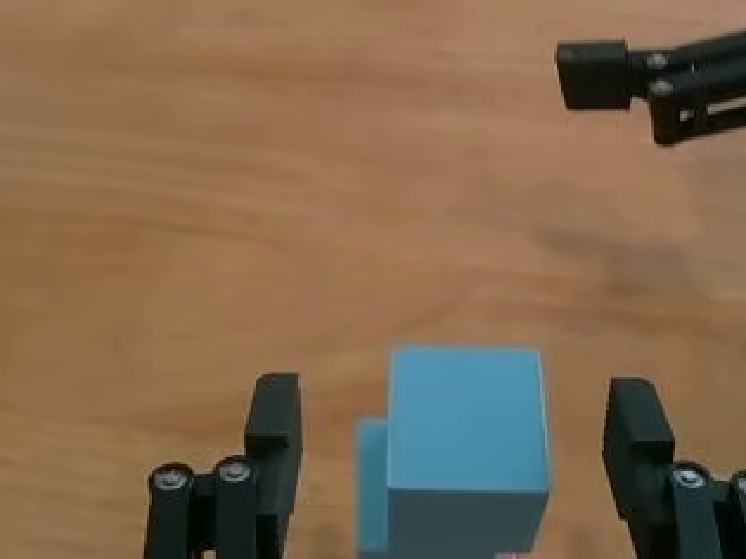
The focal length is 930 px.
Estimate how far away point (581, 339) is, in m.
0.294
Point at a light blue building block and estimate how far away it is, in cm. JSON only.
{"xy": [467, 437], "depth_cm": 16.5}
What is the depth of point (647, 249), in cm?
31.9
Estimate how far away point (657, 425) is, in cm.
15.8
